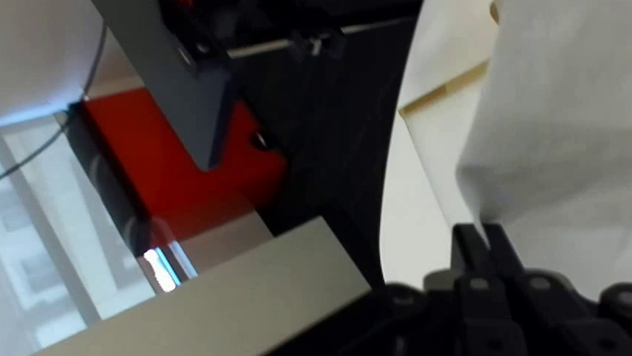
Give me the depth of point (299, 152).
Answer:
2.12 m
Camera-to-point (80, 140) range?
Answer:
2.14 m
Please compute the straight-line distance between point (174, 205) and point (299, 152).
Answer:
0.50 m
